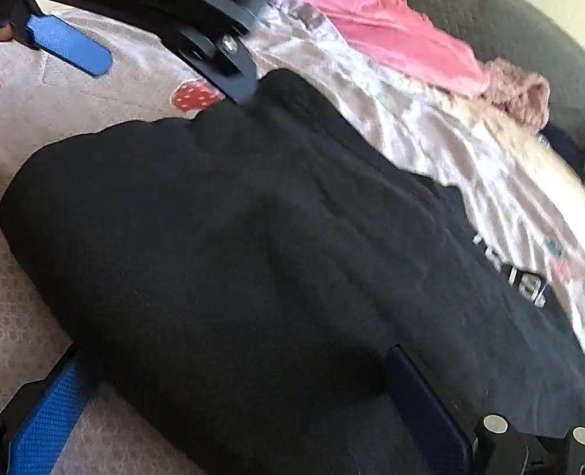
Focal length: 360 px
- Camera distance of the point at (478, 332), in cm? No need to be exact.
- 15 cm
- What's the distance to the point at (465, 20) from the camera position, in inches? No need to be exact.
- 58 in
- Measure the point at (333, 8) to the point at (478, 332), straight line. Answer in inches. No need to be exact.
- 29 in
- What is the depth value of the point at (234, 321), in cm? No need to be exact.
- 10 cm
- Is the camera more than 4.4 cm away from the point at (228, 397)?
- yes
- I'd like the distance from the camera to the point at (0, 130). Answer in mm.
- 145 mm
